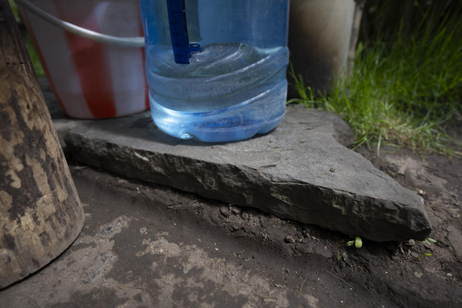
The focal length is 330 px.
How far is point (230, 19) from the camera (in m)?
0.544
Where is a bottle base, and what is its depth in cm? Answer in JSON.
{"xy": [225, 118], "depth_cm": 58.2}
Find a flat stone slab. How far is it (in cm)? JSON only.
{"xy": [264, 173], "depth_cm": 51.1}
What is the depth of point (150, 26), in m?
0.581
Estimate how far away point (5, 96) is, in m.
0.407
